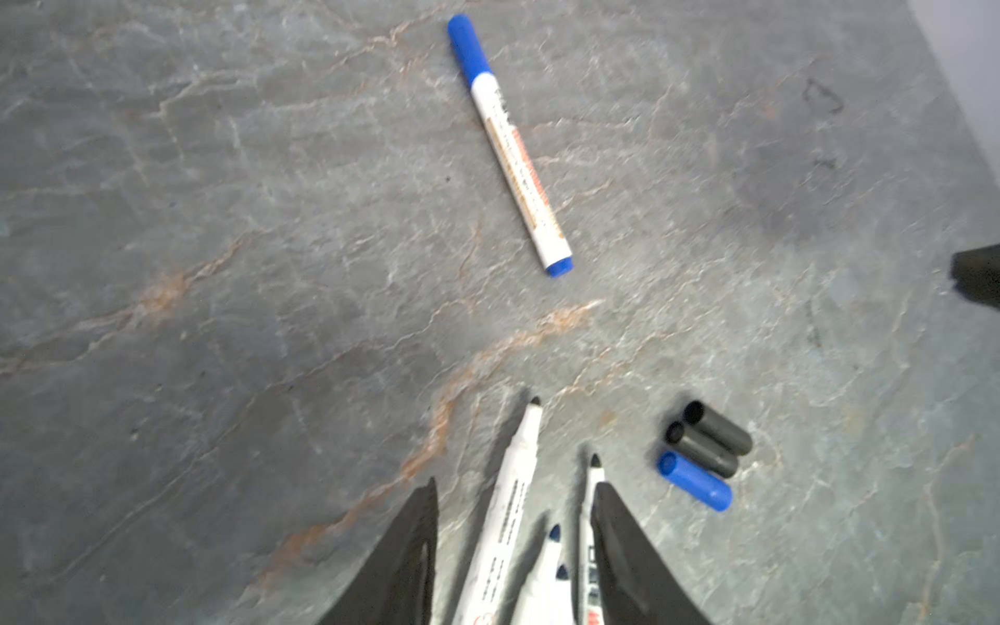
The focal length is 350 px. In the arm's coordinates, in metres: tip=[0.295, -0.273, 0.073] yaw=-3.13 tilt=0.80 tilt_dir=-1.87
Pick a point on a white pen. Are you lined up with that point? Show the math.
White pen: at (480, 597)
Spot straight below the gripper: (461, 477)
Gap right in the image ~ 0.007 m
Gap up in the image ~ -0.037 m
Image right, in the arm's axes = (cos(yaw), sin(yaw)) = (cos(-3.13), sin(-3.13)) = (-1.000, -0.012)
Image up, in the arm's axes = (-sin(yaw), cos(yaw)) = (0.012, -1.000)
Move = gap right * image right + gap up * image up = 0.007 * (-1.000, -0.012) + (-0.037) * (0.012, -1.000) = (-0.007, 0.037) m
Target = tip + move = (0.295, -0.273) + (-0.007, 0.037) = (0.288, -0.236) m
Length of the move = sqrt((-0.007)**2 + 0.037**2) = 0.038 m
Lined up (within 0.02 m)? 0.038 >= 0.02, so no
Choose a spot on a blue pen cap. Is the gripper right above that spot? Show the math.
Blue pen cap: at (678, 470)
Spot straight below the gripper: (461, 477)
Gap right in the image ~ 0.101 m
Gap up in the image ~ 0.000 m
Image right, in the arm's axes = (cos(yaw), sin(yaw)) = (cos(-3.13), sin(-3.13)) = (-1.000, -0.012)
Image up, in the arm's axes = (-sin(yaw), cos(yaw)) = (0.012, -1.000)
Move = gap right * image right + gap up * image up = 0.101 * (-1.000, -0.012) + 0.000 * (0.012, -1.000) = (-0.101, -0.001) m
Target = tip + move = (0.295, -0.273) + (-0.101, -0.001) = (0.194, -0.274) m
Length of the move = sqrt((-0.101)**2 + (-0.001)**2) = 0.101 m
Lined up (within 0.02 m)? 0.101 >= 0.02, so no
